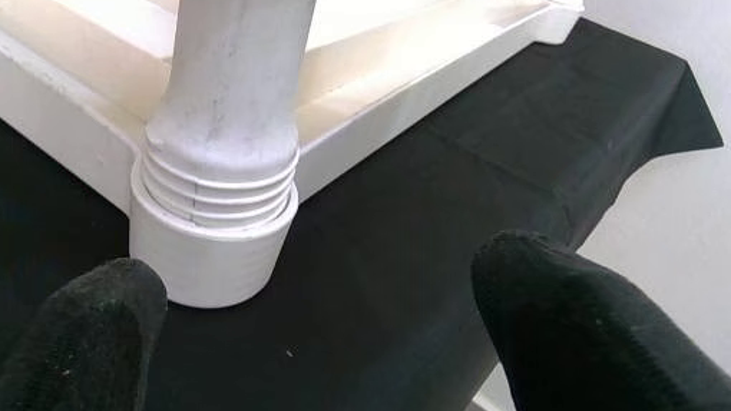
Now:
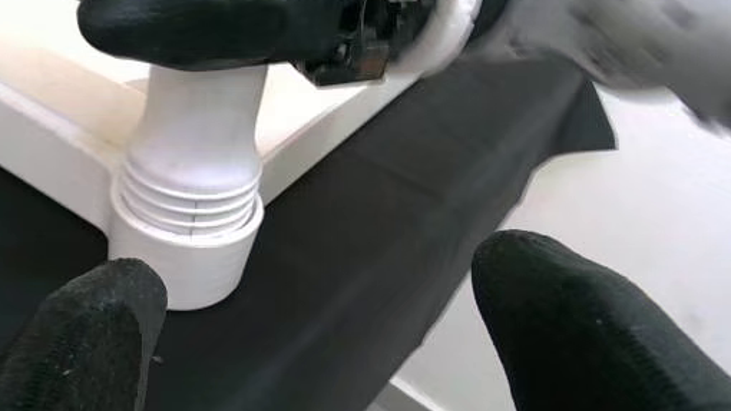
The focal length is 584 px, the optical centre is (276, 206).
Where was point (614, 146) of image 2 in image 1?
[717, 142]
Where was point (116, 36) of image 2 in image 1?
moved
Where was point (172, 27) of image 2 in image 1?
moved
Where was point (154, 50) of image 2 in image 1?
moved
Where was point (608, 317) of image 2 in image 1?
on the gripper
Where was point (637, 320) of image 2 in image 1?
on the gripper
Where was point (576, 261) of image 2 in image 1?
on the gripper
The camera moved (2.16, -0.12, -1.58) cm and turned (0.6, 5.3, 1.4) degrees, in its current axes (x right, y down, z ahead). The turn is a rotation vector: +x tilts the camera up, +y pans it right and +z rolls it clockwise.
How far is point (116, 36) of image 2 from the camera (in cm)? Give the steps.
Same point in image 1: it moved, so can't triangulate
Depth by eye ≈ 12.8 cm
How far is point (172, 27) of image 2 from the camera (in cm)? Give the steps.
Same point in image 1: it moved, so can't triangulate
Depth by eye ≈ 13.0 cm
